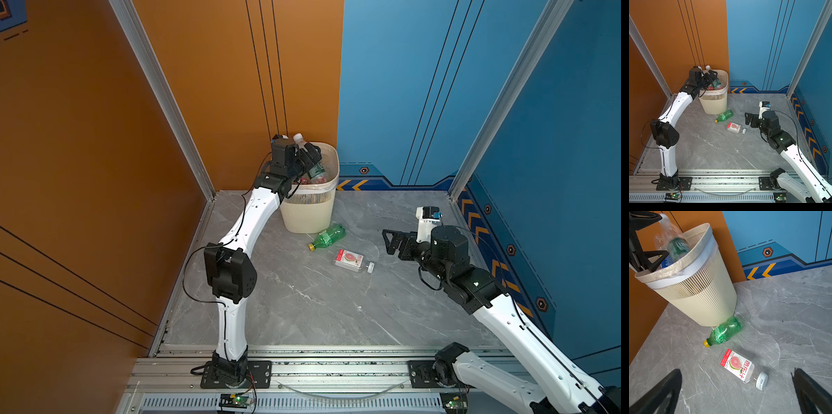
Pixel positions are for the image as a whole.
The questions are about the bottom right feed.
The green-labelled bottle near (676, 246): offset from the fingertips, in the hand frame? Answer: left: 16.6cm; up: 9.2cm; forward: 30.4cm
